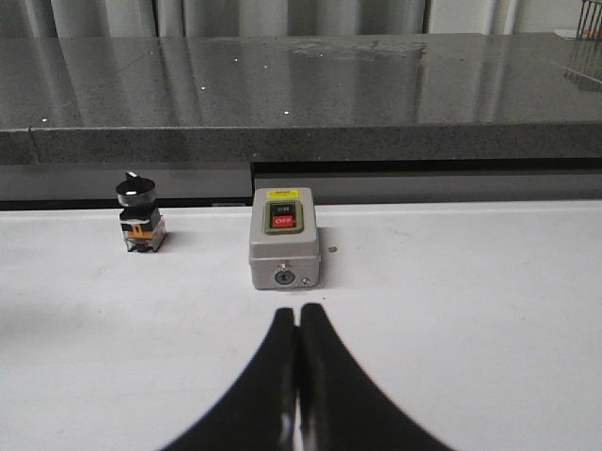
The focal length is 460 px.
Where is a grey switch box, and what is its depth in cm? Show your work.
Location: (283, 239)
Edge pixels: (249, 238), (318, 238)
Size in pixels = 318 - 249 = 69 px
Physical size ~ 5.6 cm
Depth = focal length * physical size / size in pixels = 460 * 5.6 / 69 = 37.3 cm
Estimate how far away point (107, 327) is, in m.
0.36
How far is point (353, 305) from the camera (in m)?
0.38
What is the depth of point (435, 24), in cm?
102.5
